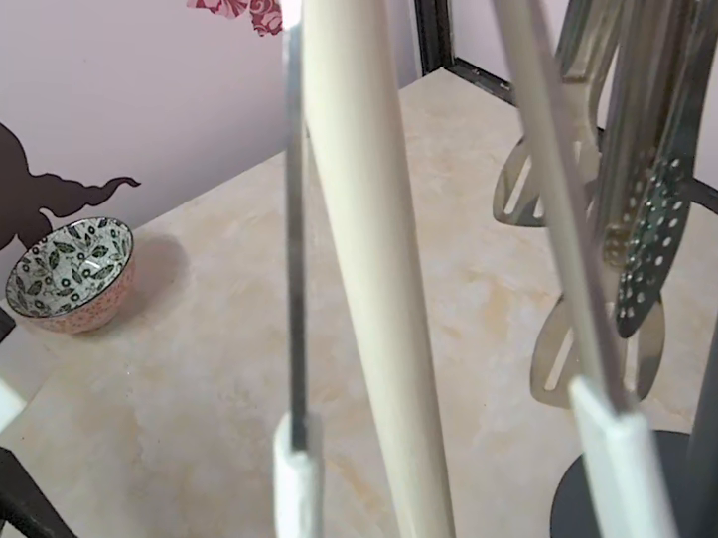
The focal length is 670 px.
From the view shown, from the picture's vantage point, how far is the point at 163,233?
67.8cm

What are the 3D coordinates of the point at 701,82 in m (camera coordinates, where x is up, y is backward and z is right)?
(0.047, -0.183, 0.090)

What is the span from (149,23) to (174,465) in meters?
0.408

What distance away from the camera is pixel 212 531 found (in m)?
0.447

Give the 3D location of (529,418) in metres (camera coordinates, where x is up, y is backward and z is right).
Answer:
(-0.091, -0.468, 0.111)

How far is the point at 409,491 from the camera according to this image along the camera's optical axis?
8.46 inches

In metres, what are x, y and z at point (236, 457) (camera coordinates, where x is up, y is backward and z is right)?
(-0.123, -0.481, -0.090)

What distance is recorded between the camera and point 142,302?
61.0cm

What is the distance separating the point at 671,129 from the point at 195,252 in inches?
20.67

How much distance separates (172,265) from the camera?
0.639 m

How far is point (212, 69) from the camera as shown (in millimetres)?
709

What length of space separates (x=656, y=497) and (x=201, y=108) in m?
0.700

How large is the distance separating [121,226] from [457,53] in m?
0.460

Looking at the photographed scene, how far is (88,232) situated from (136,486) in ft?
0.824

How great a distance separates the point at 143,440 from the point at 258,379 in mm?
96

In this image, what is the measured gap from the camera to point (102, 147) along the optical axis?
0.687 meters

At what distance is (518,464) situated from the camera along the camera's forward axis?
1.467 feet

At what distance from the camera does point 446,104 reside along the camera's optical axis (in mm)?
751
